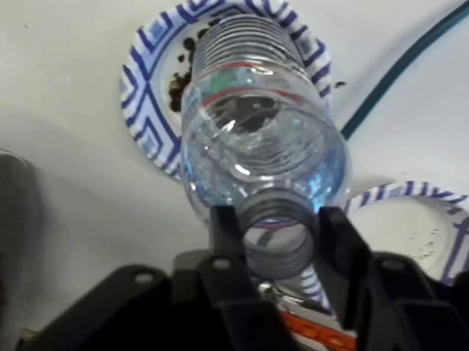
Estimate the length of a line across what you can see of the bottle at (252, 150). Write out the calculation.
True span: about 6.1 cm
Endpoints: (185, 186), (328, 111)
Apparent span = sqrt((328 - 185)^2 + (186 - 111)^2) = 161 px
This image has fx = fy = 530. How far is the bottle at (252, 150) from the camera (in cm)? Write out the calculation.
Distance from the camera = focal length * true span / apparent span = 530 * 6.1 / 161 = 20.1 cm
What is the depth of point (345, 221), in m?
0.15
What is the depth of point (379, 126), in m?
0.41
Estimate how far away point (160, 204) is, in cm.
46.4
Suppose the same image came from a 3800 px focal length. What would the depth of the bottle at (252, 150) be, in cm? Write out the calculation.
Distance from the camera = focal length * true span / apparent span = 3800 * 6.1 / 161 = 144.0 cm
